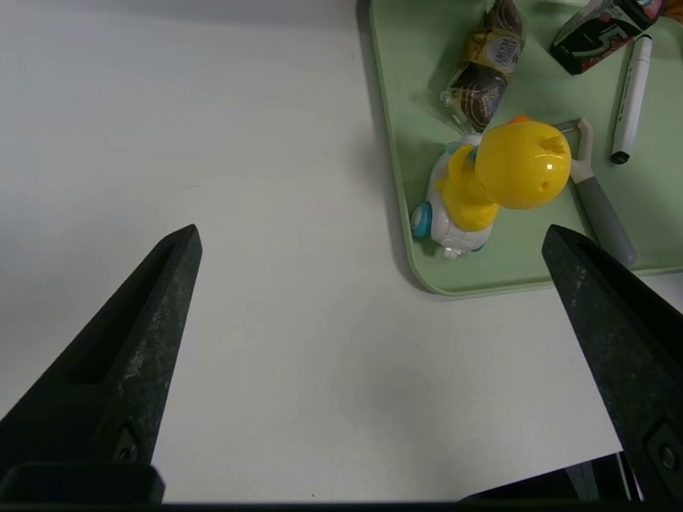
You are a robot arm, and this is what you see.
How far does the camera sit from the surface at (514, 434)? approximately 13.8in
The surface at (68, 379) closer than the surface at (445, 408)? yes
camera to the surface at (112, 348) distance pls approximately 3.2in
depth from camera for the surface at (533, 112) approximately 16.5in
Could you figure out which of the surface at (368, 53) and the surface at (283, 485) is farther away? the surface at (368, 53)
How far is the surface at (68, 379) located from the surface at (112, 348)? approximately 0.4in
